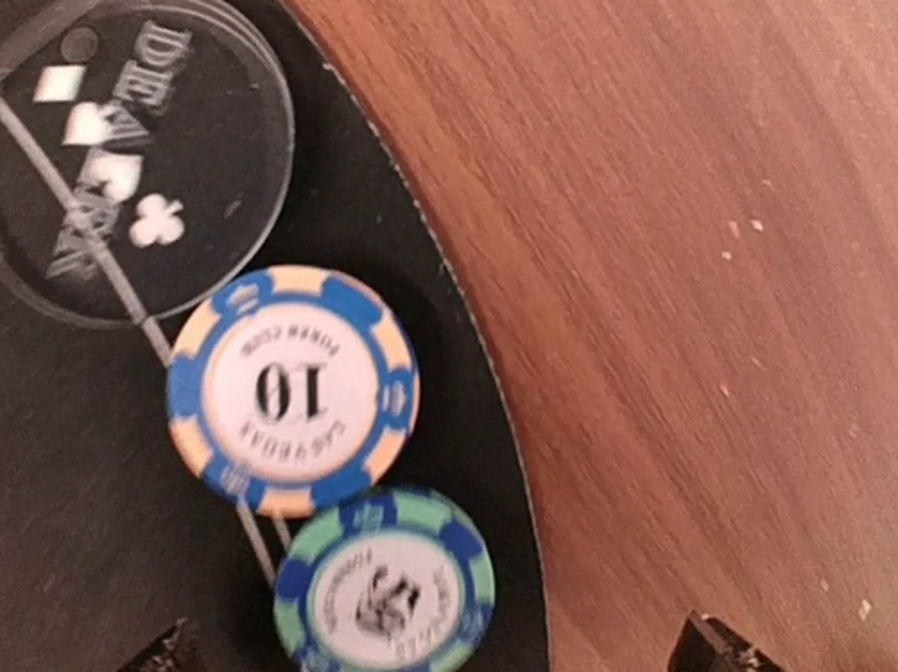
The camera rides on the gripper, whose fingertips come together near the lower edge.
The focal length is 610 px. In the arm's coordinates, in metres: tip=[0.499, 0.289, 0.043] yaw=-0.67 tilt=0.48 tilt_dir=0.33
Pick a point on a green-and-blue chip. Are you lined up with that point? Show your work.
Green-and-blue chip: at (384, 592)
Spot straight below the gripper: (431, 638)
Gap right in the image ≈ -0.008 m
Gap up in the image ≈ 0.010 m
Image right, in the arm's axes = (cos(yaw), sin(yaw)) = (cos(-0.67), sin(-0.67)) = (0.784, -0.621)
Image up, in the arm's axes = (-sin(yaw), cos(yaw)) = (0.621, 0.784)
Move = gap right * image right + gap up * image up = -0.008 * (0.784, -0.621) + 0.010 * (0.621, 0.784) = (0.000, 0.013) m
New position = tip + move = (0.499, 0.289) + (0.000, 0.013) = (0.499, 0.302) m
Length of the move = sqrt(0.000^2 + 0.013^2) = 0.013 m
Lined up (within 0.02 m)? 0.013 < 0.02, so yes
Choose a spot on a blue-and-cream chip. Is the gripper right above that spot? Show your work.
Blue-and-cream chip: at (293, 389)
Spot straight below the gripper: (431, 638)
Gap right in the image ≈ -0.022 m
Gap up in the image ≈ 0.047 m
Image right, in the arm's axes = (cos(yaw), sin(yaw)) = (cos(-0.67), sin(-0.67)) = (0.784, -0.621)
Image up, in the arm's axes = (-sin(yaw), cos(yaw)) = (0.621, 0.784)
Move = gap right * image right + gap up * image up = -0.022 * (0.784, -0.621) + 0.047 * (0.621, 0.784) = (0.012, 0.051) m
New position = tip + move = (0.499, 0.289) + (0.012, 0.051) = (0.511, 0.340) m
Length of the move = sqrt(0.012^2 + 0.051^2) = 0.052 m
Lined up (within 0.02 m)? 0.052 >= 0.02, so no
